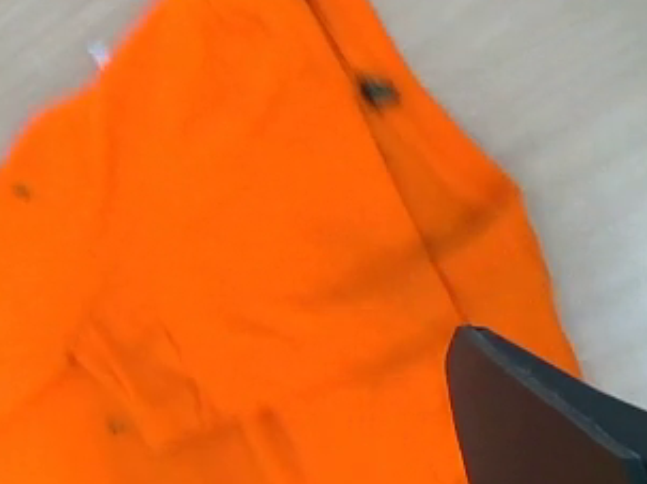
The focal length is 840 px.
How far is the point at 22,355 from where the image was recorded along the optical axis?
41.2 centimetres

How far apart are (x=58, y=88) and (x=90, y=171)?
0.184 ft

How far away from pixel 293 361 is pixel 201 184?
0.095 m

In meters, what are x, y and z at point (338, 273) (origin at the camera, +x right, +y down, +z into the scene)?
(0.006, 0.014, 0.382)

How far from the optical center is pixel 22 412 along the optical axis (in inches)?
16.34

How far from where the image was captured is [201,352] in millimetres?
387

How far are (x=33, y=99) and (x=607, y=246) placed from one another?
0.294 meters

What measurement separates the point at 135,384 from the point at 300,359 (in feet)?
0.269

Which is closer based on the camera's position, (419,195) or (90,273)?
(419,195)

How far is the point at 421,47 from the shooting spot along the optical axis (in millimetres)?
391

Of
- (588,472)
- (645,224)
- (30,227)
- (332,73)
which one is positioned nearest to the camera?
(588,472)

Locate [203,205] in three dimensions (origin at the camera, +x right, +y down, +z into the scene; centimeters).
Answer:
(-5.8, -1.7, 39.6)

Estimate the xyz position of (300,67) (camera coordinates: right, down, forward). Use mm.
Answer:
(-12, -82, 391)

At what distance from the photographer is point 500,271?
0.366 meters

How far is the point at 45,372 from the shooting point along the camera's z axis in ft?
1.347

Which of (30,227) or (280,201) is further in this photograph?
(30,227)

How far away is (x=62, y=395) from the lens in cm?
41.1

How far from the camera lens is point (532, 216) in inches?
14.71

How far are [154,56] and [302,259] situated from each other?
125mm

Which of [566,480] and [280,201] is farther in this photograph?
[280,201]

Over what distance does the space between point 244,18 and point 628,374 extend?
22.9 centimetres

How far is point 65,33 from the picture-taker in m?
0.435

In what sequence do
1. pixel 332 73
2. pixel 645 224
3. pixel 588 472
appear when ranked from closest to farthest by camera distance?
pixel 588 472, pixel 645 224, pixel 332 73
